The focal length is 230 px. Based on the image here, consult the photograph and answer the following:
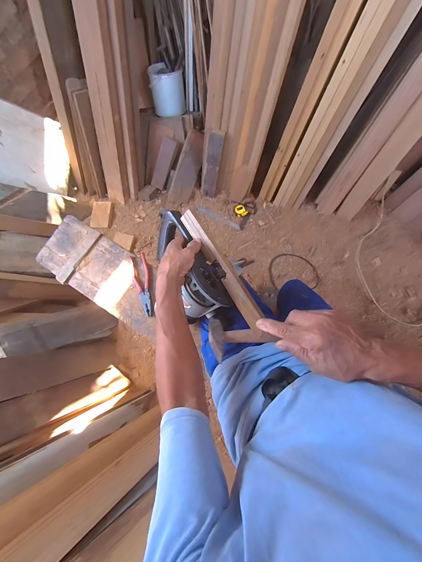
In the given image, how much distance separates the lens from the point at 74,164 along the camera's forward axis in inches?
52.71

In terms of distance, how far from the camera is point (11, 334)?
2.577 ft

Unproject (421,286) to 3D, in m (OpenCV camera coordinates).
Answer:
(1.129, 0.032, 1.251)

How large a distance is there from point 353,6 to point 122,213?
4.046 feet

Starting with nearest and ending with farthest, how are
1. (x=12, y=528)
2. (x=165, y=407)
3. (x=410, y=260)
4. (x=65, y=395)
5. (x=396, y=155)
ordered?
(x=165, y=407), (x=12, y=528), (x=65, y=395), (x=396, y=155), (x=410, y=260)

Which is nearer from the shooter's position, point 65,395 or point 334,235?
point 65,395

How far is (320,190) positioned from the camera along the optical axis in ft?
4.24

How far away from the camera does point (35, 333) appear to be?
0.84 meters

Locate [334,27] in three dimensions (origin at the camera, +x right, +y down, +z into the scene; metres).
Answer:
(0.401, -0.821, 0.754)

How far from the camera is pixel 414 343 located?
3.901ft

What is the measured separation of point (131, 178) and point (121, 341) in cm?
88.3

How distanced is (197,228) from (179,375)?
11.92 inches

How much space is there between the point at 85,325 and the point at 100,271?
429mm

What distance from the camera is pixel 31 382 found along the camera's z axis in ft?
2.37

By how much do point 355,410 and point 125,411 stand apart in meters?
0.87

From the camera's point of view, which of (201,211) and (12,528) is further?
(201,211)

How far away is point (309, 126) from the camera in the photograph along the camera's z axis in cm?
100.9

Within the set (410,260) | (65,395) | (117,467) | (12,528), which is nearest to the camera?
(12,528)

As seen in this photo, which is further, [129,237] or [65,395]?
[129,237]

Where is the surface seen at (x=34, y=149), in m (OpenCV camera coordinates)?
(-0.891, -0.665, 1.179)

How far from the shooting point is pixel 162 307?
0.43 meters

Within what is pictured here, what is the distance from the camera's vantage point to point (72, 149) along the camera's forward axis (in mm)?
1270

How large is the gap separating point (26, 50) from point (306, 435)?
5.667 feet
